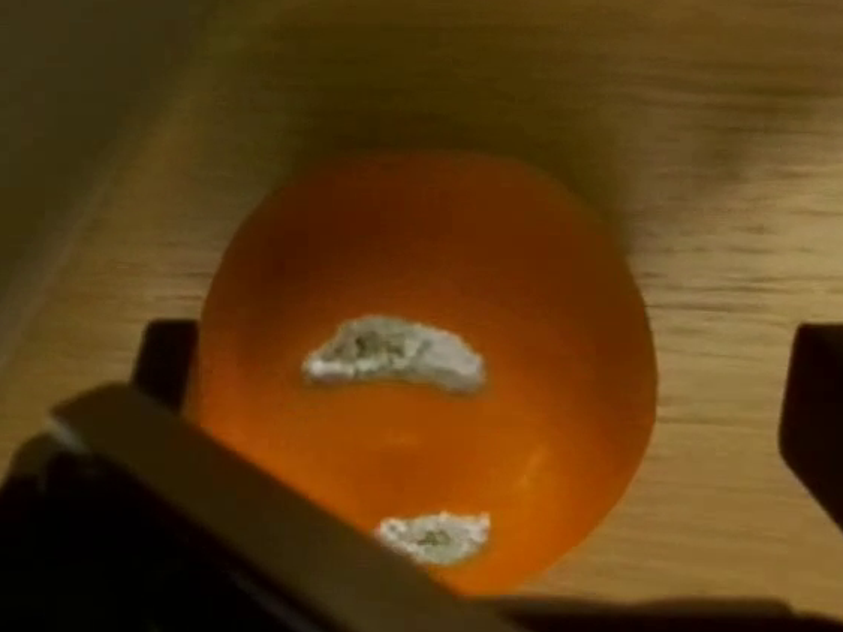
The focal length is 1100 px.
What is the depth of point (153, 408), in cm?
11.8
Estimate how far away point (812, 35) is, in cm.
18.0
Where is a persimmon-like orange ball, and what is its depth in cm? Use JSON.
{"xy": [427, 381], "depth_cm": 15.8}
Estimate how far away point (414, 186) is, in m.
0.169
